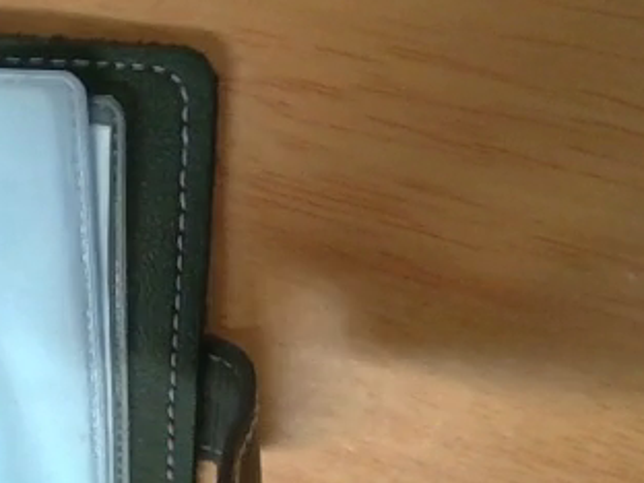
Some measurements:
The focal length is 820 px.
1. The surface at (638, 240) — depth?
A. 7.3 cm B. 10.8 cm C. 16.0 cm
B
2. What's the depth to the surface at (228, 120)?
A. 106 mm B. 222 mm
A
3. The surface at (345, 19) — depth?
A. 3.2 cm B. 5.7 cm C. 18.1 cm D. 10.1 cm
D
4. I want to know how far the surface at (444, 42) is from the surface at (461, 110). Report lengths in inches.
0.3 in
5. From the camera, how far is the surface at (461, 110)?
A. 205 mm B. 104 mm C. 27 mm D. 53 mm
B
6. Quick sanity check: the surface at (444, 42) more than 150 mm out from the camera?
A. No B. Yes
A
